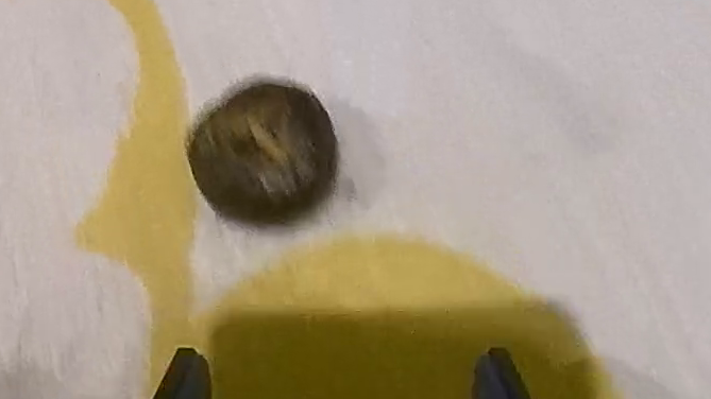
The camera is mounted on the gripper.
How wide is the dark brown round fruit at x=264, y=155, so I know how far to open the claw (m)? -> 0.037
